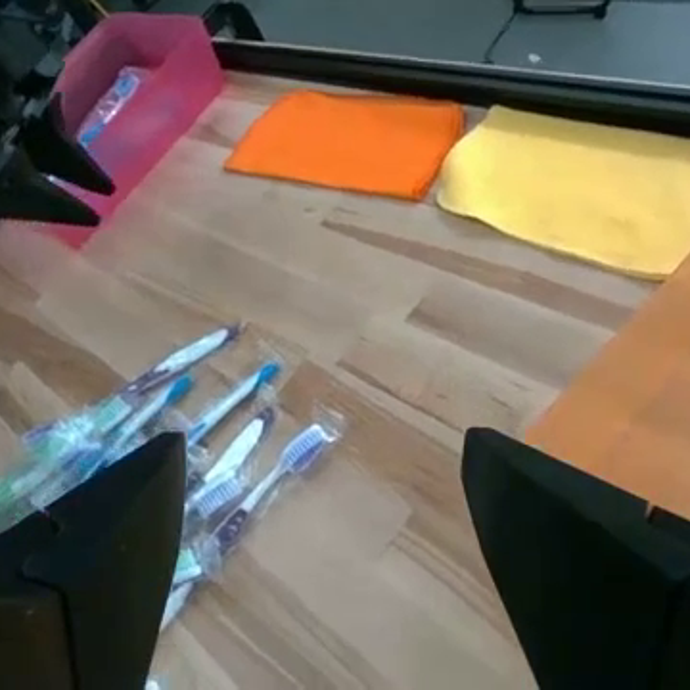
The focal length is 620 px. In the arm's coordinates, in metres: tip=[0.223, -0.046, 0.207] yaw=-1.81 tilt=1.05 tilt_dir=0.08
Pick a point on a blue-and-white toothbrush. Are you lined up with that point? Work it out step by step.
Blue-and-white toothbrush: at (215, 413)
Where the gripper would land, going straight down: (540, 645)
Error right in the image ≈ -0.170 m
Error up in the image ≈ 0.152 m
Image right, in the arm's axes = (cos(yaw), sin(yaw)) = (cos(-1.81), sin(-1.81)) = (-0.237, -0.972)
Image up, in the arm's axes = (-sin(yaw), cos(yaw)) = (0.972, -0.237)
Move = error right × image right + error up × image up = -0.170 × (-0.237, -0.972) + 0.152 × (0.972, -0.237) = (0.188, 0.129) m
Target = tip + move = (0.223, -0.046) + (0.188, 0.129) = (0.411, 0.083) m
Length of the move = √(0.188² + 0.129²) = 0.228 m
Lined up (within 0.02 m)? 0.228 ≥ 0.02, so no
